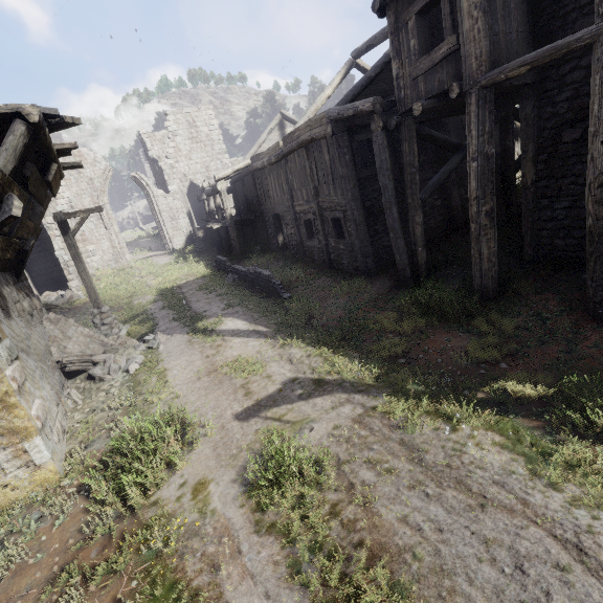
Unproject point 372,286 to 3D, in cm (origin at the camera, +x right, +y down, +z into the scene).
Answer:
(242, -55, 1155)

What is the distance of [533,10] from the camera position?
25.1 ft

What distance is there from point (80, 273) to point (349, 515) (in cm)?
1196

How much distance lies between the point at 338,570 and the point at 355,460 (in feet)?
4.71

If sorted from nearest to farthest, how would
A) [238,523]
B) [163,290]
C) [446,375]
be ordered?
[238,523]
[446,375]
[163,290]

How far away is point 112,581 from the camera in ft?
13.7

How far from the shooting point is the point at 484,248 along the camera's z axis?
8.28 m

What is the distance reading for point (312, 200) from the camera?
47.7ft

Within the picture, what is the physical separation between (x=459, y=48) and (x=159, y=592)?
11.0 metres

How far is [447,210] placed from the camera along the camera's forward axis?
14.0 m

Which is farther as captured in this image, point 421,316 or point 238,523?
point 421,316

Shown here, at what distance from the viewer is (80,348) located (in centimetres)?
997

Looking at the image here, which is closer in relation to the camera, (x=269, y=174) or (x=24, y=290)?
(x=24, y=290)

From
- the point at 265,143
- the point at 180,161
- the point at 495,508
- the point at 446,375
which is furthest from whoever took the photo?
the point at 180,161

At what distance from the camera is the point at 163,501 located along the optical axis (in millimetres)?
5019

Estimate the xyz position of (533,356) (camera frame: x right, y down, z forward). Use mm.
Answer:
(4189, 981, 6166)

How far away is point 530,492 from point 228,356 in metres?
6.74

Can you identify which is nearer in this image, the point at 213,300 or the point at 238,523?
the point at 238,523

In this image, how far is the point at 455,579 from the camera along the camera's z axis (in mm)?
3263

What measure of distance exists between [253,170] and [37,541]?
59.6ft

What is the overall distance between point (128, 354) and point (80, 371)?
4.63 ft

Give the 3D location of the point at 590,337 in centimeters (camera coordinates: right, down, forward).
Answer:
(534, 65, 630)

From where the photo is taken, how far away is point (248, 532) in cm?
417
